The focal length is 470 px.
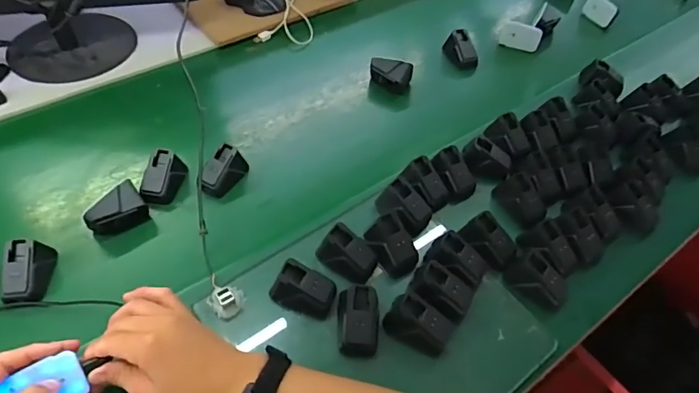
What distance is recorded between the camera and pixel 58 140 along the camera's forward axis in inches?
26.94

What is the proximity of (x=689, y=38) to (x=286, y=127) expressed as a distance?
80.4cm

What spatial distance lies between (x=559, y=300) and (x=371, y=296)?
22.2 centimetres

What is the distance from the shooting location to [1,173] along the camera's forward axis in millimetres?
631

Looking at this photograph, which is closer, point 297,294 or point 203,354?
point 203,354

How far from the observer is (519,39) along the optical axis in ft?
2.799

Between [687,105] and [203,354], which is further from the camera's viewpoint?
[687,105]

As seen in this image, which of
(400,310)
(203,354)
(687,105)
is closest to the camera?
(203,354)

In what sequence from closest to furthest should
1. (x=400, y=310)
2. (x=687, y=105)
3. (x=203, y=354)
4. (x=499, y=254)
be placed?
(x=203, y=354), (x=400, y=310), (x=499, y=254), (x=687, y=105)

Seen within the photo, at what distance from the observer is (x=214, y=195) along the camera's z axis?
0.607 metres

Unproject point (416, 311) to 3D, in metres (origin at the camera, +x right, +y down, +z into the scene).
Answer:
(0.070, 0.121, 0.495)

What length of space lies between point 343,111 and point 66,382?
509mm

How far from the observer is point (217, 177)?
0.602 metres

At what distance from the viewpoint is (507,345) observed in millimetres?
513

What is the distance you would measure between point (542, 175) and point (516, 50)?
36.1cm

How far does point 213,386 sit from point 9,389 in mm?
164

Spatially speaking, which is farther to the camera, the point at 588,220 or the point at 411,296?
the point at 588,220

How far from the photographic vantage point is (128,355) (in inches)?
15.35

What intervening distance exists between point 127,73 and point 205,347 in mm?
523

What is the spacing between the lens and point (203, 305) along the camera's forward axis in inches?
20.06

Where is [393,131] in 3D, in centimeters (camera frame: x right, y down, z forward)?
(6.8, -9.9, 71.9)

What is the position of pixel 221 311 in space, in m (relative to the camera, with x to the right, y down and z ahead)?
(-0.136, 0.123, 0.504)

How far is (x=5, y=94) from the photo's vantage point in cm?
69.3
